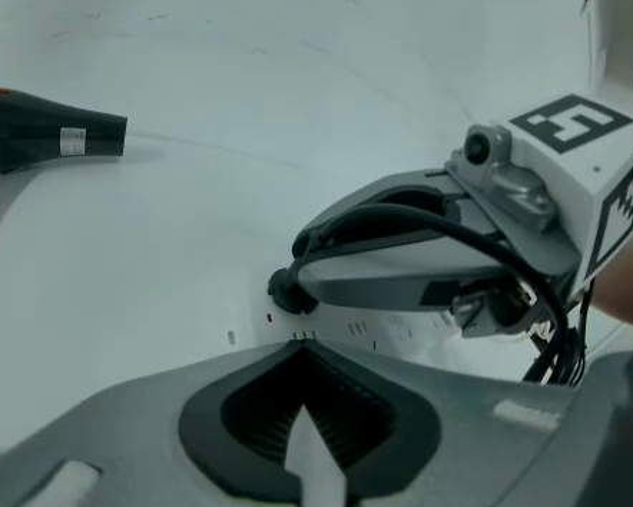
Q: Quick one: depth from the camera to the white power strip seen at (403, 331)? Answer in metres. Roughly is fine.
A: 0.16
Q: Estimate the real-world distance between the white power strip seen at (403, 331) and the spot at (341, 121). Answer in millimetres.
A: 380
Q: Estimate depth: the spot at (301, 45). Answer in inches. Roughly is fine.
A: 10
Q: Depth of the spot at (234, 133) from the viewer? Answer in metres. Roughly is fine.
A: 0.31
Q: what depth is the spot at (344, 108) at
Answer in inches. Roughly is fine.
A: 14
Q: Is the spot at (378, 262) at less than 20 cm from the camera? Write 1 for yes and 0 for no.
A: 1
